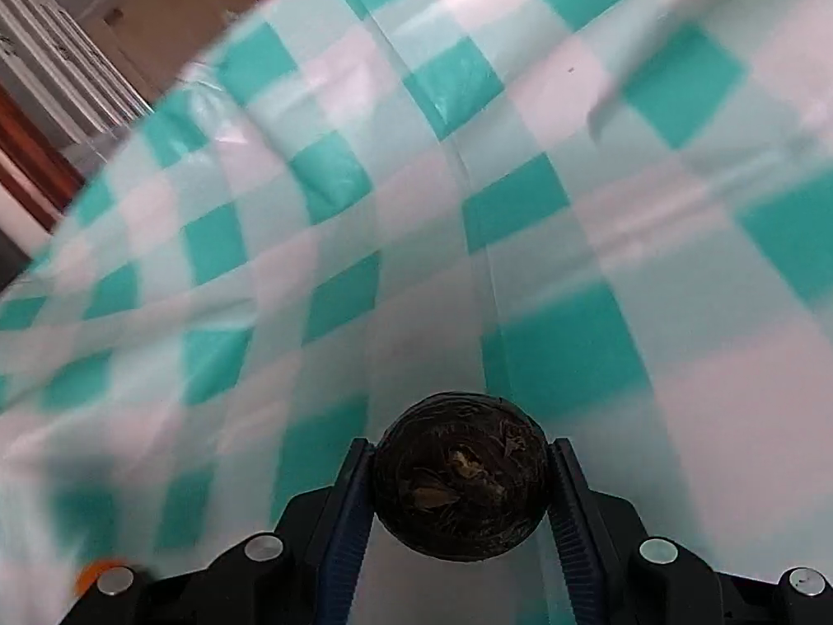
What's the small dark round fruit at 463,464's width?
About 1.5 inches.
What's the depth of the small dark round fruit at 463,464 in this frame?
4.1 inches from the camera.
